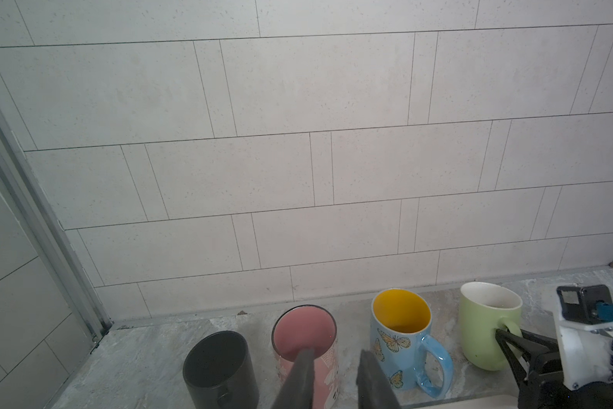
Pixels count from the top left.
Operator: Which of the handle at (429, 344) or the pink mug at (305, 327) does not have the other one to its right, from the camera's view?
Robot: the handle
Operator: In the camera view, does sliding the handle away from the pink mug at (305, 327) mean moving it left or right?
Robot: right
